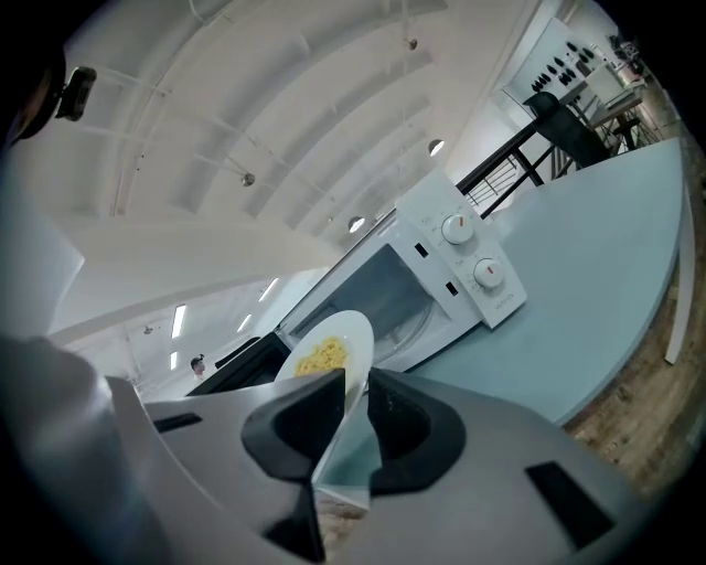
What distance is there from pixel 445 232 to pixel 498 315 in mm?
157

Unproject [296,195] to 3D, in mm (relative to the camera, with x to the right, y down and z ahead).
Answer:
(-1437, -2172, 3696)

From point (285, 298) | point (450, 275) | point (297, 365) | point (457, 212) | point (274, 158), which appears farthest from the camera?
point (285, 298)

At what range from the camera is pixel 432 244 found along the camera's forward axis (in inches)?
8.49

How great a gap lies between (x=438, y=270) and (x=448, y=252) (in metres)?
0.045

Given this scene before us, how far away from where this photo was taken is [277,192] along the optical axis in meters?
3.255

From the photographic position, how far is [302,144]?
2.679 m

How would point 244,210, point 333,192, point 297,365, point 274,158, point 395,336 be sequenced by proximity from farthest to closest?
point 333,192 > point 244,210 > point 274,158 > point 395,336 > point 297,365

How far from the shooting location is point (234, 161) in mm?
1957

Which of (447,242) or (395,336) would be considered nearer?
(447,242)

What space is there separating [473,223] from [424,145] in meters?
6.285

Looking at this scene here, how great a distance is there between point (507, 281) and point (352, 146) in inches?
187.46

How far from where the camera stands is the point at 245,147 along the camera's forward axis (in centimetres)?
193.3

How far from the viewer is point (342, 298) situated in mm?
592

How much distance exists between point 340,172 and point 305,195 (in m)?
1.150

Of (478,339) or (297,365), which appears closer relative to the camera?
(297,365)

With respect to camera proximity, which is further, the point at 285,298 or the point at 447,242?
the point at 285,298

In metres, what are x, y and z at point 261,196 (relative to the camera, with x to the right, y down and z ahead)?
(-1.969, -1.855, 3.042)

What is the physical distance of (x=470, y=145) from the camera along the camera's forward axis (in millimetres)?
3593

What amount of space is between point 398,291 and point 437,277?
0.964ft

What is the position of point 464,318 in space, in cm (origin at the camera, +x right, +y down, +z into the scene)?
(19.2, 6.0, 25.7)

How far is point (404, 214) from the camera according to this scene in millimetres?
219

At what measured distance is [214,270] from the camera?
195.6 cm
